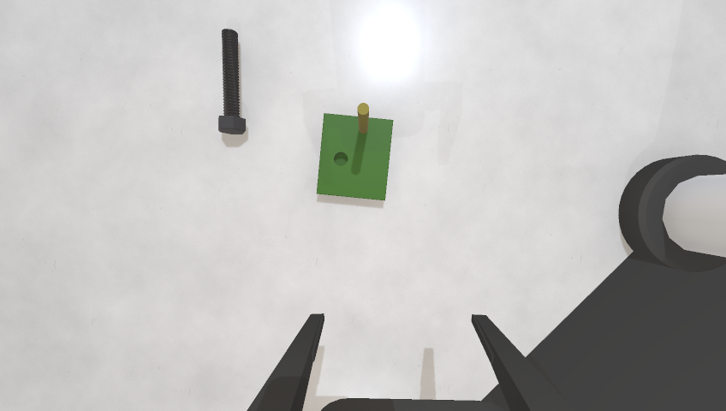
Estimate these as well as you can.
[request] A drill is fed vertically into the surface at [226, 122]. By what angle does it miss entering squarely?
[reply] Roughly 1 degree.
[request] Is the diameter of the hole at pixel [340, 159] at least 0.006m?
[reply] Yes.
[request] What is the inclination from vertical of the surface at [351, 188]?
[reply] Roughly 90 degrees.
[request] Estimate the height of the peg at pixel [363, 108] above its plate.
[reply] Roughly 0.052m.
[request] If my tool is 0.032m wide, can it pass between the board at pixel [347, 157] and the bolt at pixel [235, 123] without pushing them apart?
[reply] Yes.
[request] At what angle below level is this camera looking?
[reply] Roughly 88 degrees.
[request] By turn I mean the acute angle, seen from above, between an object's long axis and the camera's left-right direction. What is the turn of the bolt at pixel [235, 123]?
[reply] Roughly 90 degrees.
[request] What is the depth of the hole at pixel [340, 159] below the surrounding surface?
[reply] Roughly 0.007m.
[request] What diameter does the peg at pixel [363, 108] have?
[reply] Roughly 0.007m.
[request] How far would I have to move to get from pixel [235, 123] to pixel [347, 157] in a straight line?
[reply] Roughly 0.088m.
